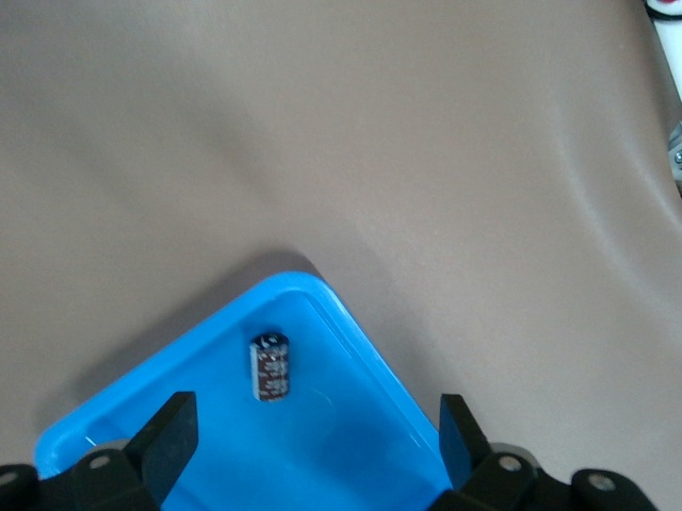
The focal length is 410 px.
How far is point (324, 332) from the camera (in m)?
0.344
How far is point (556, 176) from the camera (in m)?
0.342
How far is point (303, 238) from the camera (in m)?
0.321
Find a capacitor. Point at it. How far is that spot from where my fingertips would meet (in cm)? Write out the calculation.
Where the fingertips would meet: at (318, 416), depth ≈ 16.4 cm
Capacitor: at (271, 369), depth ≈ 31.3 cm
Forward = object depth - fingertip depth = 31.3 - 16.4 = 14.9 cm
Right of the fingertips ≈ -4.5 cm
Down from the fingertips ≈ 2.1 cm
Total distance = √(forward² + right² + down²) = √(14.9² + (-4.5)² + 2.1²) = 15.7 cm
